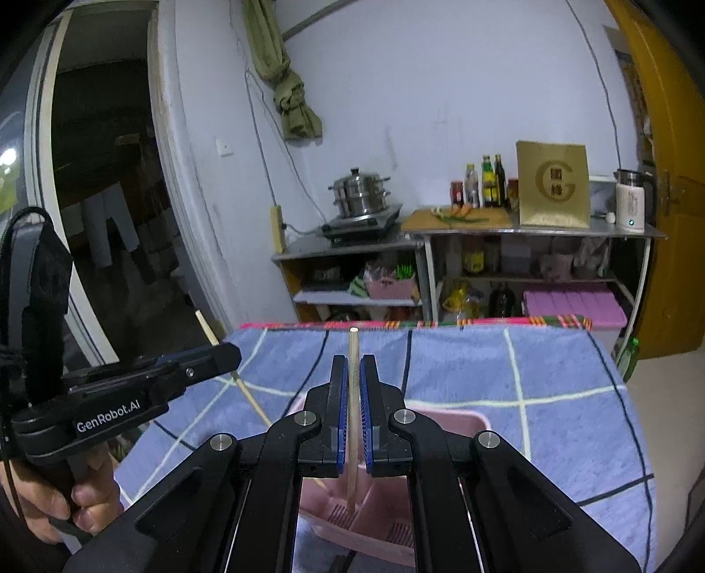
range to point x=452, y=184:
123.6 cm
closest between point x=250, y=254 and point x=404, y=228:
point x=404, y=228
camera depth of point x=453, y=340:
41.5 cm
point x=433, y=180 camera distance:
128.3 cm
point x=450, y=98 depth value:
102.4 cm
point x=452, y=184 / point x=250, y=254 distance:
105.7 cm
depth reading for point x=435, y=316:
117.2 cm
range point x=404, y=228 to point x=435, y=316:
42.2 cm
